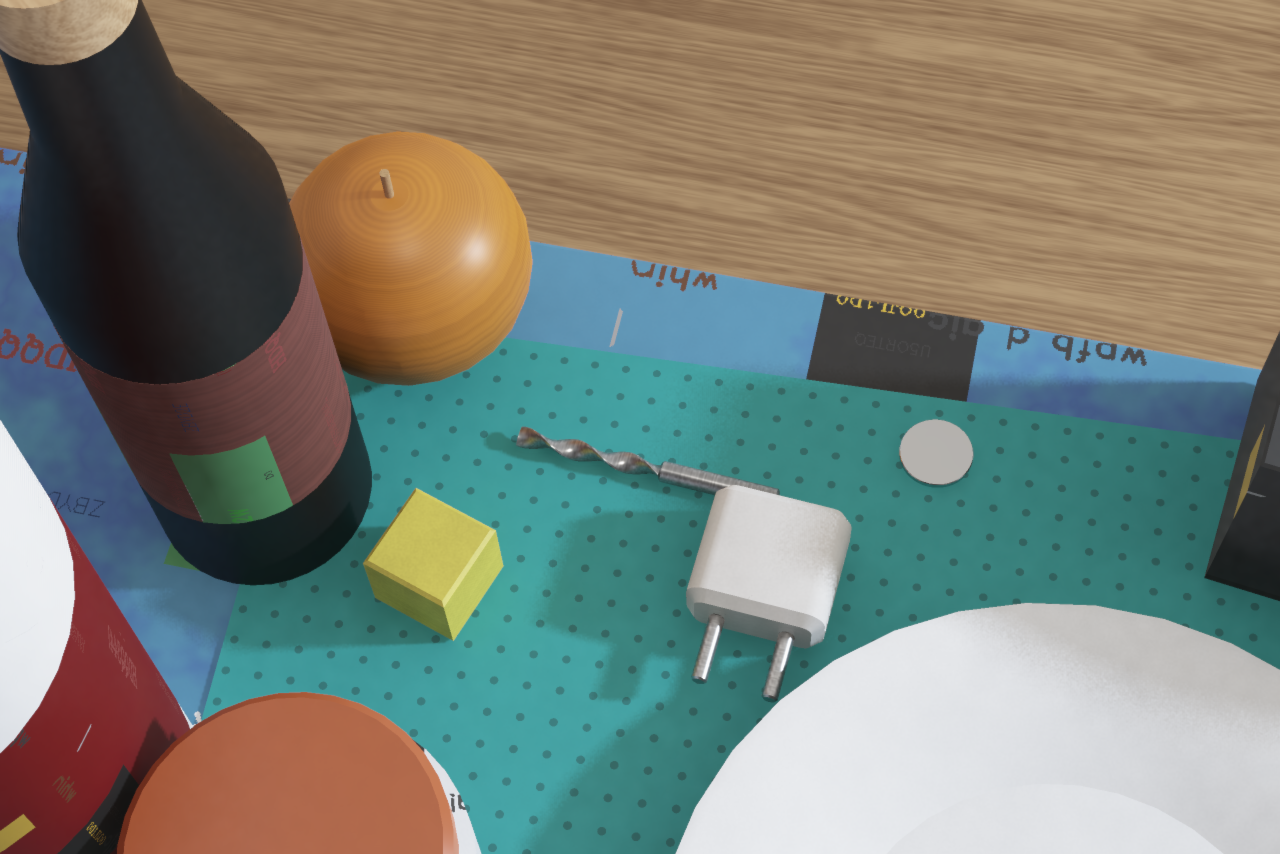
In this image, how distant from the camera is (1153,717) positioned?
55.8 cm

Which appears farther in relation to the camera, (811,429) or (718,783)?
(811,429)

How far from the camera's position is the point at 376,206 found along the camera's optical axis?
1.884ft

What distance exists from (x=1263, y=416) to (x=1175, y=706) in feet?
0.25

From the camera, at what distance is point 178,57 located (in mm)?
1821

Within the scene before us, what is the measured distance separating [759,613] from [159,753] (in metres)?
0.16

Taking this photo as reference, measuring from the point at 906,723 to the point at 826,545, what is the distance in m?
0.05

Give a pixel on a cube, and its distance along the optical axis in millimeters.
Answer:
[434, 563], 570 millimeters

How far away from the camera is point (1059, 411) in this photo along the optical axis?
61.4 centimetres

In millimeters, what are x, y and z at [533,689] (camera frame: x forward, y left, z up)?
(580, 28, -70)

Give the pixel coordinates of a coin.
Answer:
[936,453]

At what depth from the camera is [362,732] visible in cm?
47.2

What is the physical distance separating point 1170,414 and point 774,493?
11.5cm

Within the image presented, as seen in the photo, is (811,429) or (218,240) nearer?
(218,240)

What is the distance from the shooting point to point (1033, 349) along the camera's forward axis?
0.62m

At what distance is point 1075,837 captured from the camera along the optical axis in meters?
0.55

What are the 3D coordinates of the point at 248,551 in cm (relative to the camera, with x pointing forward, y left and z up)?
(57.6, 10.3, -3.3)

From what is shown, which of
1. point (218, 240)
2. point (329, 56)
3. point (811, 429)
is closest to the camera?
point (218, 240)

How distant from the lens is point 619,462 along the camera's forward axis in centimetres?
60.5
